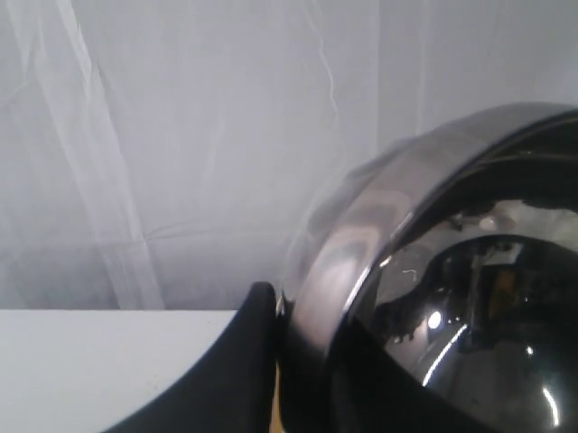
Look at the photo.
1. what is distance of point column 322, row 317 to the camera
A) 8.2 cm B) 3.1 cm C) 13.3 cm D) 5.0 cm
A
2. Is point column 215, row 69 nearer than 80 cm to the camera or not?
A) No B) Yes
B
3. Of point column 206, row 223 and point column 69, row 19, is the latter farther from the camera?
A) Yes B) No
B
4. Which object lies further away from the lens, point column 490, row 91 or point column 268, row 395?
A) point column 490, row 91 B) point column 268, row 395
A
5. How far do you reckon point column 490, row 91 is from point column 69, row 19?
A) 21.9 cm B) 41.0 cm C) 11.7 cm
B
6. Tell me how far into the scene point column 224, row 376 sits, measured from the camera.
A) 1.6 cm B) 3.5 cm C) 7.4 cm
C
